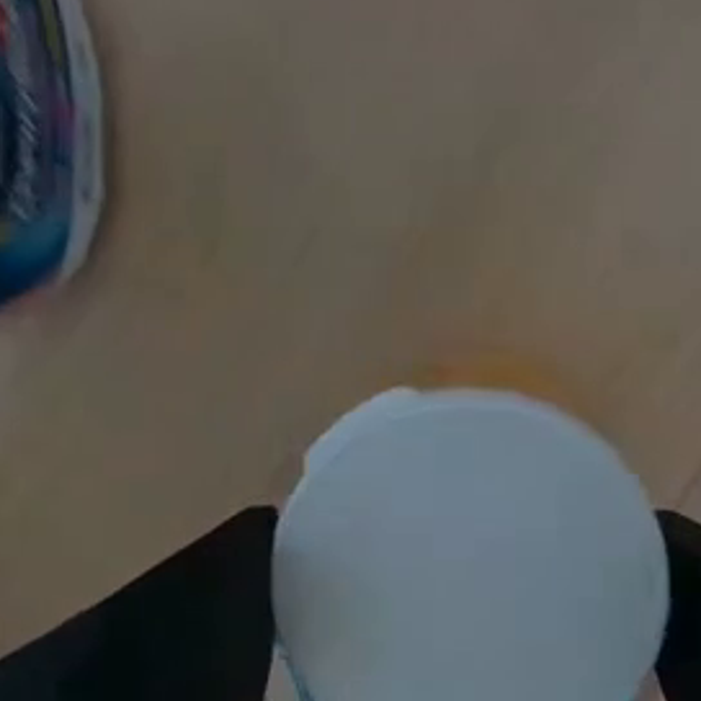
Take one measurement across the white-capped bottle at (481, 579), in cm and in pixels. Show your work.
True size ≈ 4.3 cm
Endpoints: (274, 579), (668, 579)
Size in pixels = 668 − 274 = 394 px
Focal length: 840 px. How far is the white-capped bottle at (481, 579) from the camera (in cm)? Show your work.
Distance = focal length × true size ÷ size in pixels = 840 × 4.3 ÷ 394 = 9.2 cm
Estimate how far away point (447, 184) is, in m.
0.150
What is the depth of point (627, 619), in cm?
9.1
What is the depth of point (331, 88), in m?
0.149
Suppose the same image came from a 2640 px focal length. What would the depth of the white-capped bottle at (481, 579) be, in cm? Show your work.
Distance = focal length × true size ÷ size in pixels = 2640 × 4.3 ÷ 394 = 28.8 cm
